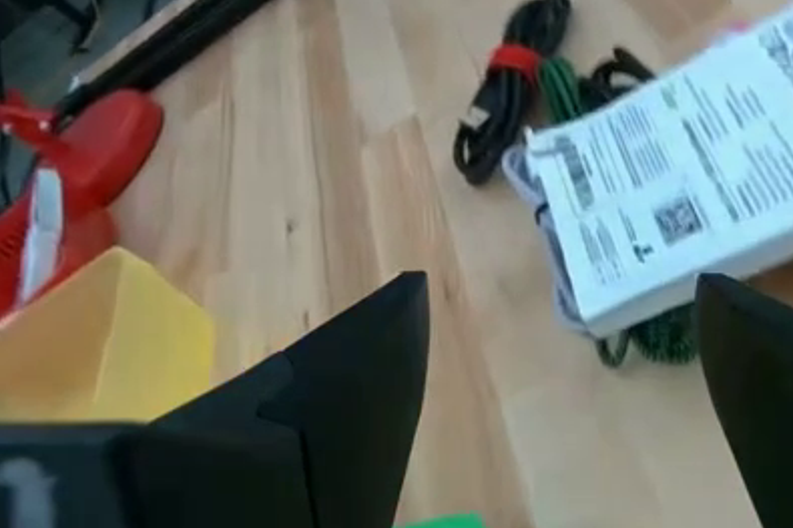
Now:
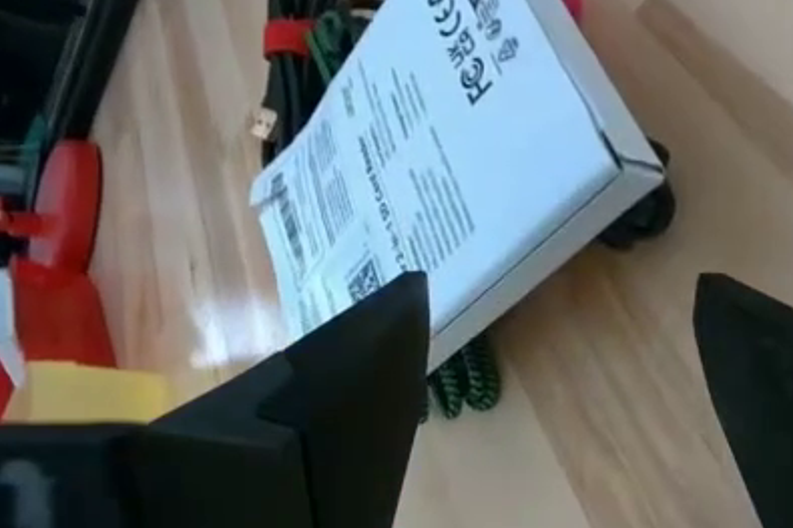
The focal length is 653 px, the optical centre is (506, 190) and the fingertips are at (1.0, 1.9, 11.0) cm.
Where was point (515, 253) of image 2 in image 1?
out of view
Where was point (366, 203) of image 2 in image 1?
[687, 162]
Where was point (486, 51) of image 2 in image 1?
out of view
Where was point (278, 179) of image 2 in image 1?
[563, 140]
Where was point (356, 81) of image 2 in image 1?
[680, 87]
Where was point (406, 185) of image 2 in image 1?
[738, 155]
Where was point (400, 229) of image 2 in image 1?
[727, 181]
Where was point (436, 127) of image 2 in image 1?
[776, 123]
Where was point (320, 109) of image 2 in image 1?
[625, 101]
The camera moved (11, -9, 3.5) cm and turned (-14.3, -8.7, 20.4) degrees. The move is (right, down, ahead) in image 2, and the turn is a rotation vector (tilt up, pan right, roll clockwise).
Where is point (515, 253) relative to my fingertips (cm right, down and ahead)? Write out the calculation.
Match in image 1: out of view, so can't triangulate
Depth: about 12.4 cm
Right of the camera = (x - centre x) * depth / focal length = (515 - 506) * 12.4 / 653 = 0.2 cm
Down from the camera = (y - centre y) * depth / focal length = (253 - 190) * 12.4 / 653 = 1.2 cm
From the fingertips = (right, down, depth) - fingertips = (0.2, 1.2, 12.4) - (1.0, 1.9, 11.0) = (-0.8, -0.7, 1.4) cm
If I closed now, would that point be between the fingertips? no
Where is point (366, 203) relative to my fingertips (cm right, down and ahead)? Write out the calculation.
Match in image 1: (687, 162)
Lens distortion: small
Without the rotation = (687, 162) rotated by (14.3, 8.7, -20.4) degrees = (757, -99)
Shift in x = 757 - 366 = 391 px
Pixels from centre = 757 - 506 = 251 px
Depth = (focal length * move right - pixels from centre * move ahead) / shift = (653 * 11 - 251 * 3.5) / 391 = (7183 - 878.5) / 391 = 6304.5 / 391 = 16.1 cm
Right of the camera = (x - centre x) * depth / focal length = (366 - 506) * 16.1 / 653 = -3.5 cm
Down from the camera = (y - centre y) * depth / focal length = (203 - 190) * 16.1 / 653 = 0.3 cm
From the fingertips = (right, down, depth) - fingertips = (-3.5, 0.3, 16.1) - (1.0, 1.9, 11.0) = (-4.5, -1.6, 5.1) cm
If I closed now, would that point be between the fingertips? no
